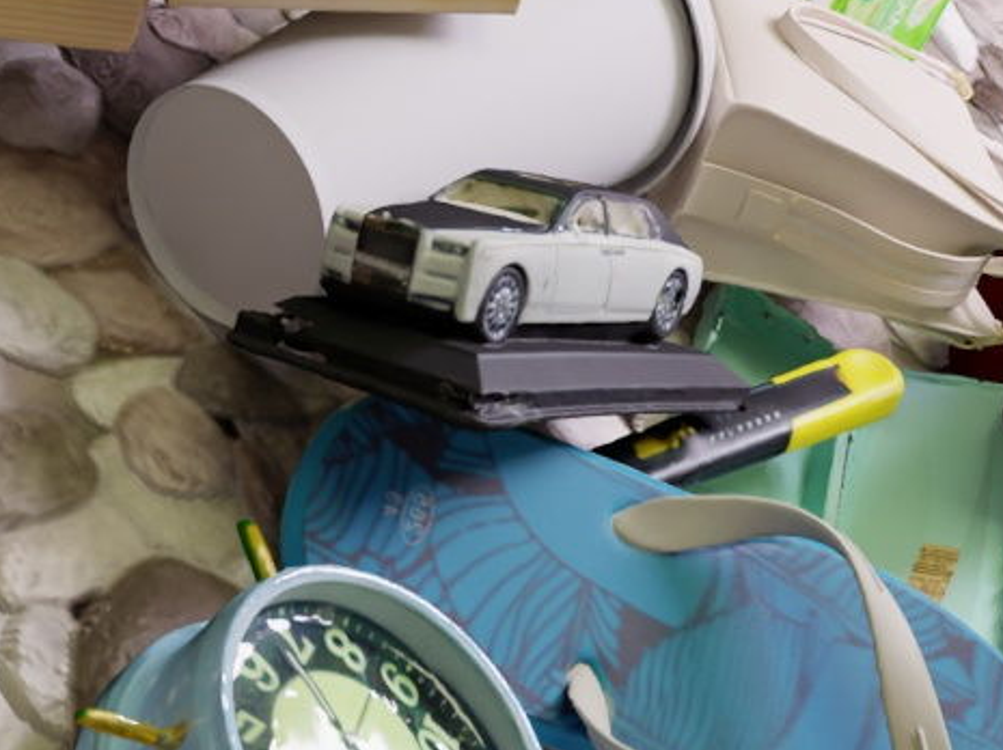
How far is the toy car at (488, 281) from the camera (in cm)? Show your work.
Edges: (236, 314), (687, 314)
Physical size ≈ 14.2 cm
Apparent size = 687 − 236 = 451 px
Focal length ≈ 1980 px
Depth = focal length × physical size / apparent size = 1980 × 14.2 / 451 = 62.3 cm
